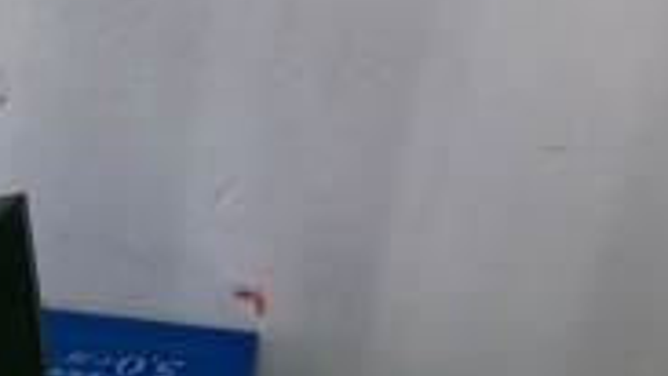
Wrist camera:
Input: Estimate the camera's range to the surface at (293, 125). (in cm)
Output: About 22.8cm.
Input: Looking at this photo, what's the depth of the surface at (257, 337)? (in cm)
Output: About 24.5cm.
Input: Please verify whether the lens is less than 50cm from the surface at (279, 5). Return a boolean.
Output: True
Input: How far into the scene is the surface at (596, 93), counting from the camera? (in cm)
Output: About 22.5cm.
